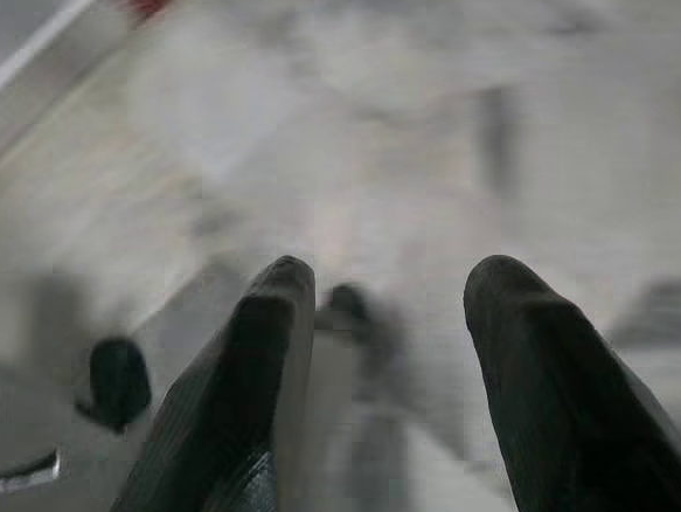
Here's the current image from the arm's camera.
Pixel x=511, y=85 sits 27.5in from the camera.
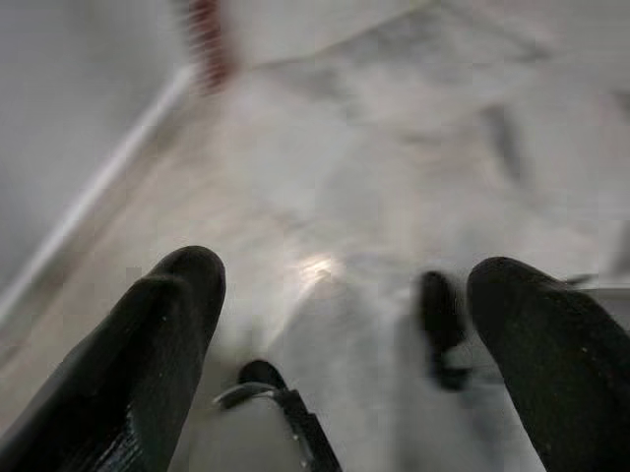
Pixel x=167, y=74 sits 22.6in from the camera.
